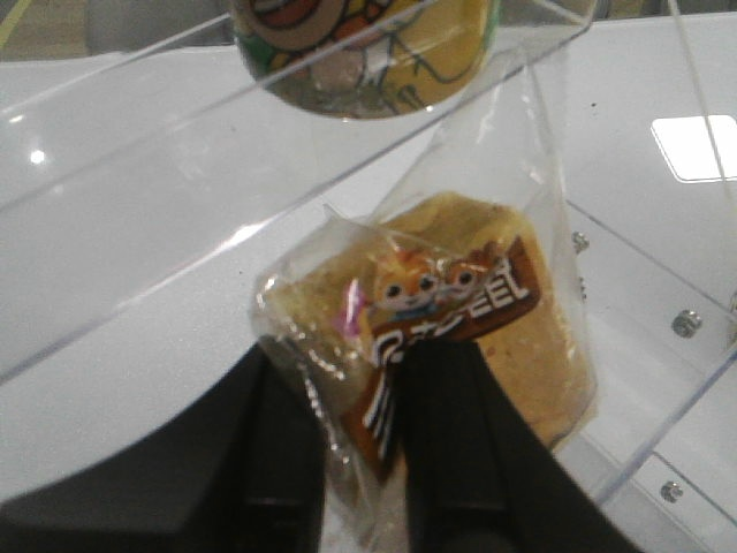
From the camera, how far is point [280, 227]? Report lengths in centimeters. 38.0 cm
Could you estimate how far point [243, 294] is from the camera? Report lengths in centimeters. 34.2 cm
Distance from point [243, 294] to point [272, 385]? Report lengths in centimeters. 25.0 cm
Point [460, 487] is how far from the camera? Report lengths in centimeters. 7.5 cm
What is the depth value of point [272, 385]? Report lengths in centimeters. 10.0 cm
